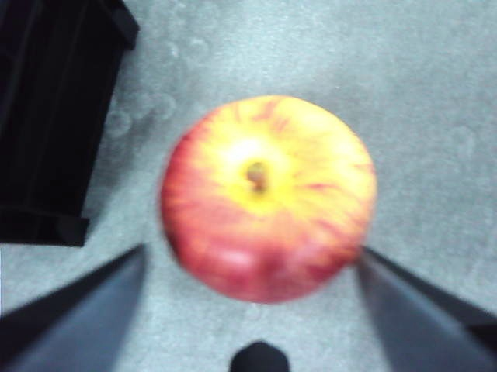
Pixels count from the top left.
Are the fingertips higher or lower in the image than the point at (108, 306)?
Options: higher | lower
higher
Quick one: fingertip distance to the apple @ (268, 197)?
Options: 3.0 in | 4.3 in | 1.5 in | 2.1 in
1.5 in
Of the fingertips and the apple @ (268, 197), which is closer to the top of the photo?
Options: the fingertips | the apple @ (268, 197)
the apple @ (268, 197)
